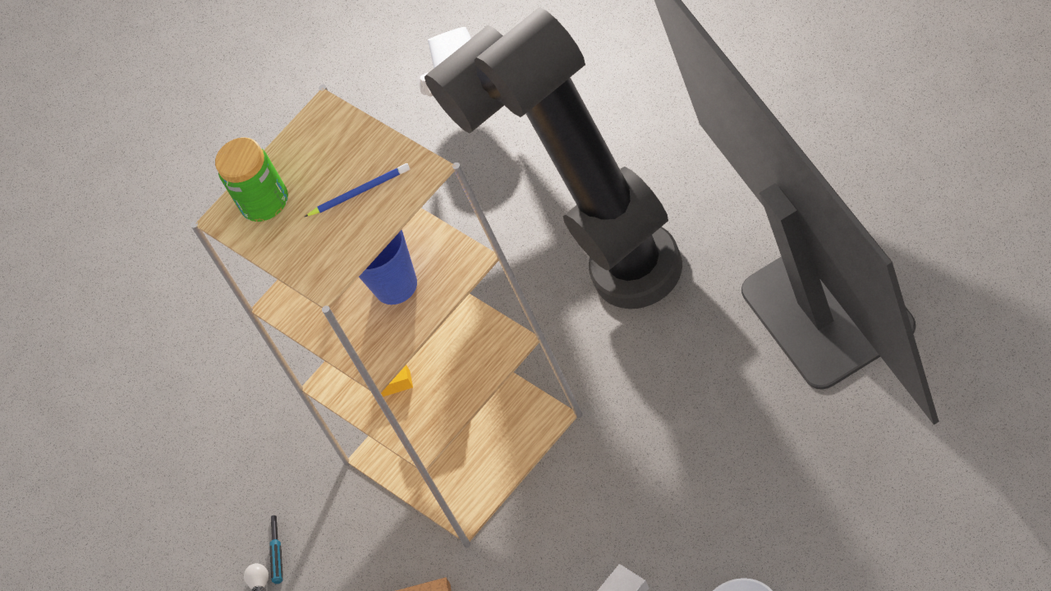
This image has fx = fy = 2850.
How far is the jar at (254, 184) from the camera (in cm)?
354.6
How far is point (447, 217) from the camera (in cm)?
416.4
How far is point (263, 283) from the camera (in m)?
4.189
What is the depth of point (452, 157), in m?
4.223
